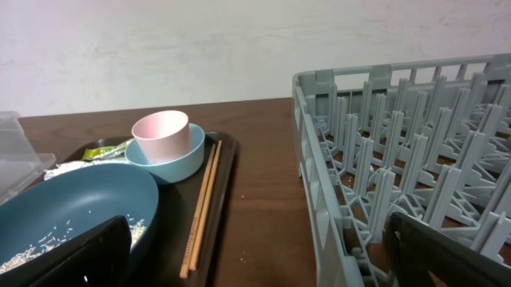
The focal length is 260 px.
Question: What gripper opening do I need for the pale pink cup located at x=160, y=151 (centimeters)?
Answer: about 6.6 cm

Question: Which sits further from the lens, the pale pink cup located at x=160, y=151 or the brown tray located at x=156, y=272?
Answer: the pale pink cup

